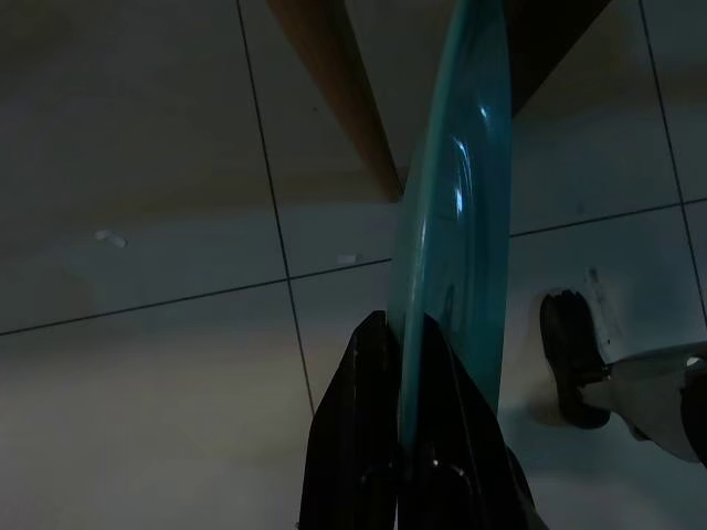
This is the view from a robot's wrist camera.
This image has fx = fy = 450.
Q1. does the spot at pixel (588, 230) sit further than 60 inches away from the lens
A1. no

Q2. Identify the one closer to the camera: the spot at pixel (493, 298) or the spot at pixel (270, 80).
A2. the spot at pixel (493, 298)

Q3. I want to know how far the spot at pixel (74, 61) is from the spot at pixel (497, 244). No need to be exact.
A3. 38 inches

